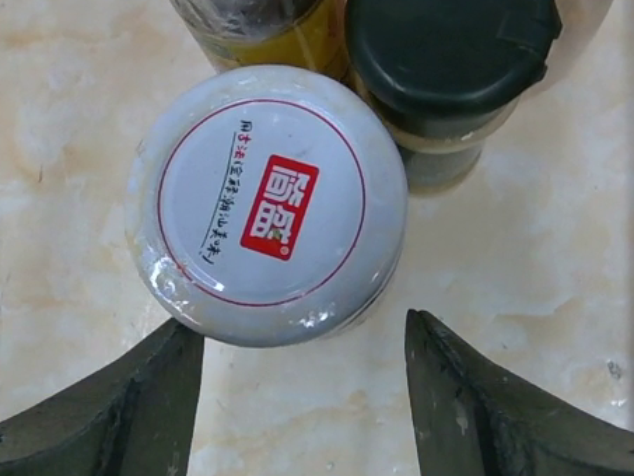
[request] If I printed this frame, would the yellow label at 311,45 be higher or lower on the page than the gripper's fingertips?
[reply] In the frame, the yellow label at 311,45 appears higher than the gripper's fingertips.
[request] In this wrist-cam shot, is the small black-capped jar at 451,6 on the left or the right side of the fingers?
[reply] That's right.
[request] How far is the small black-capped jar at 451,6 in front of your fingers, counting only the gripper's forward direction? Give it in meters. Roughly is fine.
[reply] Still 0.03 m.
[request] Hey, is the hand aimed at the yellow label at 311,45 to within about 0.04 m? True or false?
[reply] False
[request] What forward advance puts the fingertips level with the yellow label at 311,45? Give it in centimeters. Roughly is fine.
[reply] 3 cm.
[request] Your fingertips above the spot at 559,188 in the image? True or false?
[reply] False.
